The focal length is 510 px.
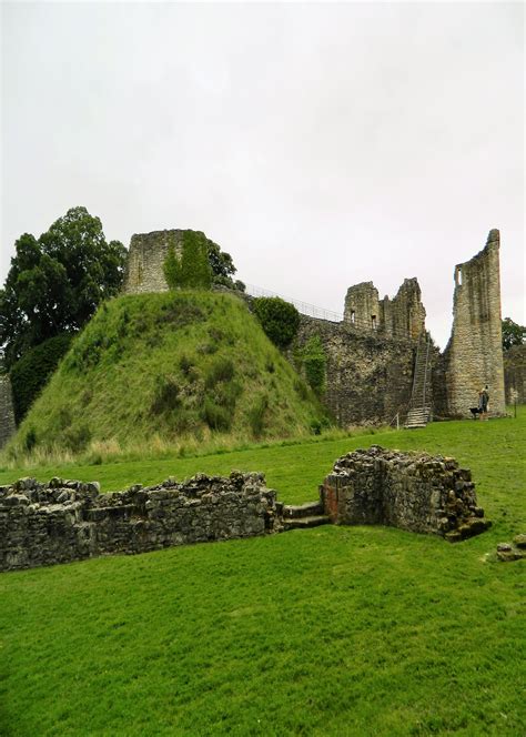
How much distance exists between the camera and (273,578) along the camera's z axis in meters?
8.17

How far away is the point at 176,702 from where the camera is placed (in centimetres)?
563

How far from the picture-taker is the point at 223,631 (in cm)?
681

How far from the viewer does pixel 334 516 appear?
1069cm

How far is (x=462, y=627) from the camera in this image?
242 inches

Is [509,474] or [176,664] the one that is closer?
[176,664]

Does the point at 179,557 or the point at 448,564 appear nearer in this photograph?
the point at 448,564

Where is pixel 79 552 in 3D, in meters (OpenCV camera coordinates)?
(-3.54, 3.54, 9.91)

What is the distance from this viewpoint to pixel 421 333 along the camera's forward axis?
33250 mm

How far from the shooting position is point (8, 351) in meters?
45.0

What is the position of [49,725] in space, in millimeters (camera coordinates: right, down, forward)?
(-2304, 3848, 5547)

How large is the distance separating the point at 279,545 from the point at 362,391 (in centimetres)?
2289

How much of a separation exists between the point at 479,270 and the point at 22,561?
25.9 metres

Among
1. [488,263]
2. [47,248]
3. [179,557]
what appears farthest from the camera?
[47,248]

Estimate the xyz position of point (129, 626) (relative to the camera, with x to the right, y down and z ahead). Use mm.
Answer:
(-1877, 3622, 7219)

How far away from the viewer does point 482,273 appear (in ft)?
91.0

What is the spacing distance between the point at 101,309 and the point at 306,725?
3045cm

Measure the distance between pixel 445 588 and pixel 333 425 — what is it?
75.5 feet

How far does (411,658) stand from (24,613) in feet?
19.0

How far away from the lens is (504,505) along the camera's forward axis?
32.2 feet

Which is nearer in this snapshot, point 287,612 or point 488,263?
point 287,612

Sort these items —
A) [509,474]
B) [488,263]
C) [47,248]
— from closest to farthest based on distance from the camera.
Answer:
[509,474]
[488,263]
[47,248]

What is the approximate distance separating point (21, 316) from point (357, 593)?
4414 cm
